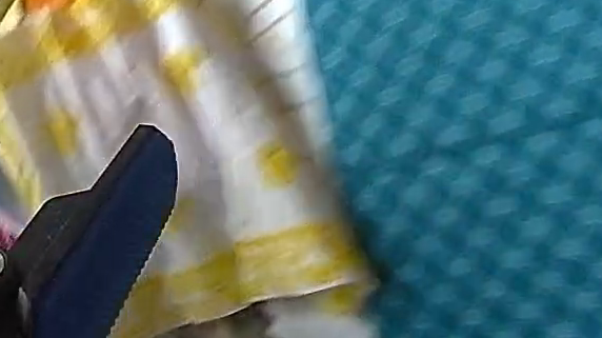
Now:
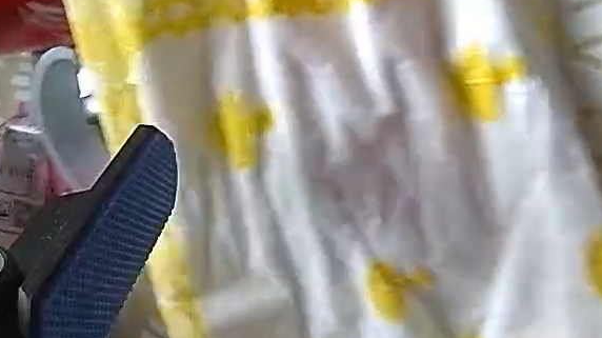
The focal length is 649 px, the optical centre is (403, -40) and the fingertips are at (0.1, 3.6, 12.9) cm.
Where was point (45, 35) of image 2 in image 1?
out of view
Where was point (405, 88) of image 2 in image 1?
[141, 85]
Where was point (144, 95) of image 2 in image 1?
[9, 121]
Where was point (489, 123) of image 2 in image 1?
[191, 95]
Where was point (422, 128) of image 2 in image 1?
[156, 107]
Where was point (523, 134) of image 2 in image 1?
[205, 96]
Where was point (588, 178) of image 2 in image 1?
[257, 115]
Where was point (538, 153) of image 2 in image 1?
[217, 106]
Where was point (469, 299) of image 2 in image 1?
[216, 212]
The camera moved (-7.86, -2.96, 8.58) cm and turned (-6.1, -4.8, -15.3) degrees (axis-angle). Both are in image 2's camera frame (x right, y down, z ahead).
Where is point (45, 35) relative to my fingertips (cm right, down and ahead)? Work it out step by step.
In image 1: out of view, so can't triangulate
Depth ≈ 20.1 cm
Right of the camera ≈ -12.5 cm
Down from the camera ≈ 2.6 cm
From the fingertips = (right, down, depth) - fingertips = (-12.5, 2.6, 20.1) - (0.1, 3.6, 12.9) = (-12.6, -1.0, 7.2) cm
Between the fingers? no
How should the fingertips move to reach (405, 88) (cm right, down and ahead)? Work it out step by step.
In image 1: (141, 85)
Lens distortion: too large to triangulate
Depth ≈ 13.3 cm
Right of the camera = (x - centre x) · depth / focal length = (405 - 403) · 13.3 / 649 = 0.0 cm
Down from the camera = (y - centre y) · depth / focal length = (88 - (-40)) · 13.3 / 649 = 2.6 cm
From the fingertips = (right, down, depth) - fingertips = (0.0, 2.6, 13.3) - (0.1, 3.6, 12.9) = (-0.1, -1.0, 0.4) cm
Between the fingers? maybe
